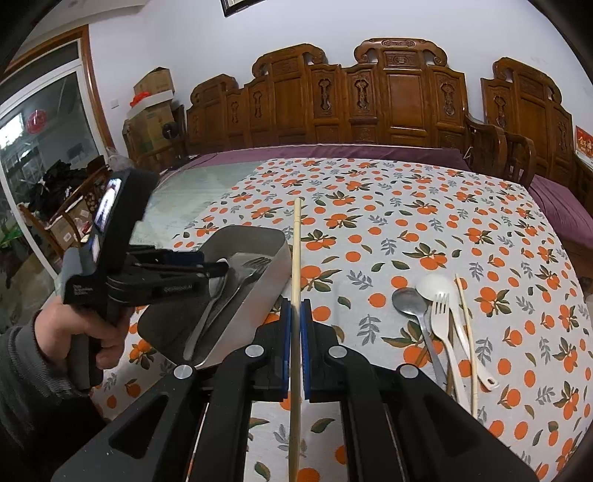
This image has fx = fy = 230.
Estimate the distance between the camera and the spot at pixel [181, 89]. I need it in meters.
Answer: 1.54 m.
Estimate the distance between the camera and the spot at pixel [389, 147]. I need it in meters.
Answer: 1.02 m.
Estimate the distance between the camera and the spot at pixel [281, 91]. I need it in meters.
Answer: 1.20 m.
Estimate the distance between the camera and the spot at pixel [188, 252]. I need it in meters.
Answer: 0.26 m.
